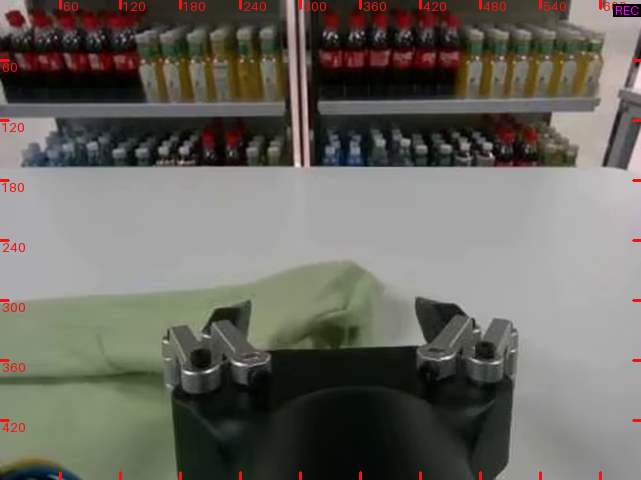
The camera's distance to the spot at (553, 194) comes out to 0.53 m.
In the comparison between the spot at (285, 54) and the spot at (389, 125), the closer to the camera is the spot at (285, 54).
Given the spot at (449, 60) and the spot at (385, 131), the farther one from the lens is the spot at (385, 131).
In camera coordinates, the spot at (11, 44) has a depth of 1.31 m.
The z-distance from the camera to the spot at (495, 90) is 1.35 m.
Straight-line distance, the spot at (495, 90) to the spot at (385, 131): 0.40 m.
